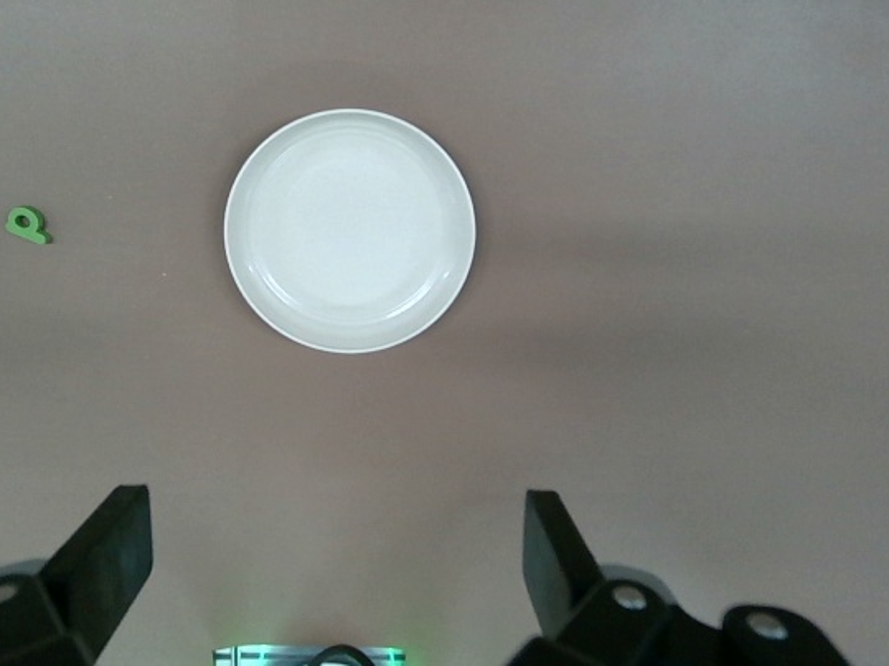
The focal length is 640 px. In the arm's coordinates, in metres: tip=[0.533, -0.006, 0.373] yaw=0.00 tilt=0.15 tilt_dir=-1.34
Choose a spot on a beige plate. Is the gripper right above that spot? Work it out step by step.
Beige plate: at (350, 231)
Where the gripper would land: (351, 229)
Offset right in the picture ≈ -0.001 m
Offset up in the picture ≈ -0.002 m
Picture right, in the arm's axes = (cos(yaw), sin(yaw)) = (cos(0.00), sin(0.00)) = (1.000, 0.000)
Picture up, in the arm's axes = (-sin(yaw), cos(yaw)) = (0.000, 1.000)
Move = offset right × picture right + offset up × picture up = -0.001 × (1.000, 0.000) + (-0.002) × (0.000, 1.000) = (-0.001, -0.002) m
Goal = tip + move = (0.533, -0.006) + (-0.001, -0.002) = (0.532, -0.008) m
Distance to move = √((-0.001)² + (-0.002)²) = 0.002 m
Lined up (within 0.02 m)? 0.002 < 0.02, so yes
